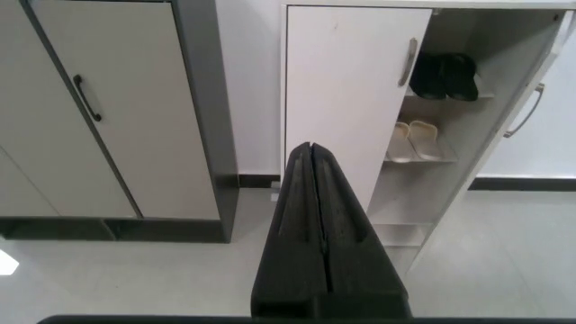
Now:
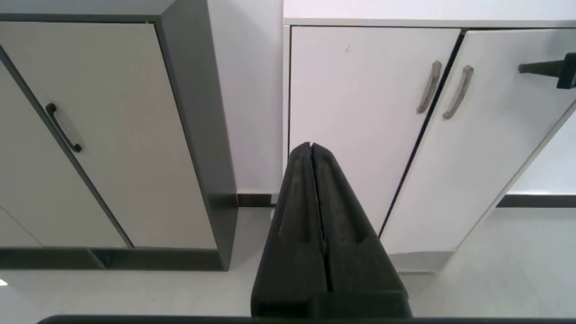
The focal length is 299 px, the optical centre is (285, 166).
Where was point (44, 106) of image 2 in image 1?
[71, 77]
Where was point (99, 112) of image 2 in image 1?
[119, 83]
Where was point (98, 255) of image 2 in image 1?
[110, 225]
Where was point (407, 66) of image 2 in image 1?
[387, 43]
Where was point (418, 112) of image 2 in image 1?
[399, 85]
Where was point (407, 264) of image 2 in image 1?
[396, 238]
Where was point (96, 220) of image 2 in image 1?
[110, 189]
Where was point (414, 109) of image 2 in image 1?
[395, 82]
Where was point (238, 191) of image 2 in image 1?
[239, 172]
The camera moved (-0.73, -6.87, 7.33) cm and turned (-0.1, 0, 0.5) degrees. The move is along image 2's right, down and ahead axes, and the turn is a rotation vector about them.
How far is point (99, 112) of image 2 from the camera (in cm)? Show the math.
Match in image 1: (119, 83)
Lens distortion: small
With the camera's turn undone = (119, 83) rotated by (0.1, 0, -0.5) degrees = (118, 84)
Shift in y = 84 - 112 = -28 px
Pixels from centre = 84 - 166 = -82 px
Depth = (focal length * move down - pixels from centre * move ahead) / shift = (299 * (-6.87) - (-82) * 7.33) / (-28) = (-2054.13 - (-601.06)) / (-28) = -1453.07 / (-28) = 51.9 cm
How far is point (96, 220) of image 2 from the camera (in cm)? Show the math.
Match in image 1: (110, 189)
Lens distortion: small
With the camera's turn undone = (110, 189) rotated by (0.1, 0, -0.5) degrees = (110, 190)
Shift in y = 190 - 220 = -30 px
Pixels from centre = 190 - 166 = 24 px
Depth = (focal length * move down - pixels from centre * move ahead) / shift = (299 * (-6.87) - 24 * 7.33) / (-30) = (-2054.13 - 175.92) / (-30) = -2230.05 / (-30) = 74.3 cm
